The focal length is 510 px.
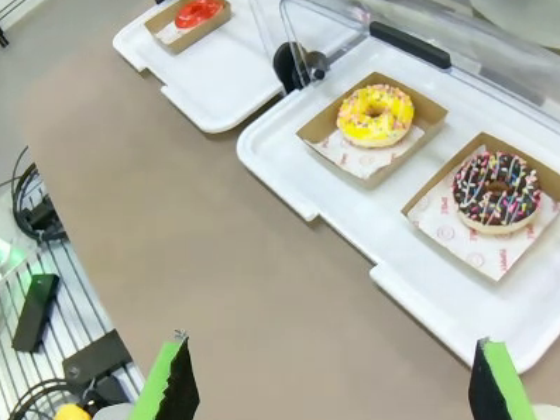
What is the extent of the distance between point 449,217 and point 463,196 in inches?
1.35

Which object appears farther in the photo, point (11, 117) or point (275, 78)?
point (11, 117)

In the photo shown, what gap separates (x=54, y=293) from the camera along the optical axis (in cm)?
85.5

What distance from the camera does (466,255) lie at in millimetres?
490

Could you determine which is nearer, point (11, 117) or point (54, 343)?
point (54, 343)

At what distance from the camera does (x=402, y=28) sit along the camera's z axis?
435mm

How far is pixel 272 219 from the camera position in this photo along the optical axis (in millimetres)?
607

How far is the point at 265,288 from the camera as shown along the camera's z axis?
55.7cm

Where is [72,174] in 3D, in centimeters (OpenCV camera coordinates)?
(-33.9, -5.8, 78.8)

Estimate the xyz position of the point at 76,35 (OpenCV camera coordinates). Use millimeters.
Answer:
(-1348, -1139, 3060)

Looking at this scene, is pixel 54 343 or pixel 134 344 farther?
pixel 54 343

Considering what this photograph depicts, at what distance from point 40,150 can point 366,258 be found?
644mm

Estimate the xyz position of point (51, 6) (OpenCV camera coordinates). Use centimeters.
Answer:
(-182.8, -160.2, 356.2)

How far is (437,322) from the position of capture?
0.447m

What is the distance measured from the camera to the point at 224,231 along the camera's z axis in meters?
0.619

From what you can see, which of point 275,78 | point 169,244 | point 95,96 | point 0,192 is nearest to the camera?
point 169,244

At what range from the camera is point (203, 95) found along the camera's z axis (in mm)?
780

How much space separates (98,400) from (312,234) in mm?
405

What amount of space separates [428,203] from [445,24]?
19.2cm

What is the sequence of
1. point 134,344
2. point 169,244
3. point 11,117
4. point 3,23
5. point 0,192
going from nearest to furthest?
point 134,344, point 169,244, point 0,192, point 11,117, point 3,23

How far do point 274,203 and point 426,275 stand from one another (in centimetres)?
21.2

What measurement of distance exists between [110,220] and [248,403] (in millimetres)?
345

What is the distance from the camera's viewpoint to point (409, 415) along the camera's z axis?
43.2 centimetres
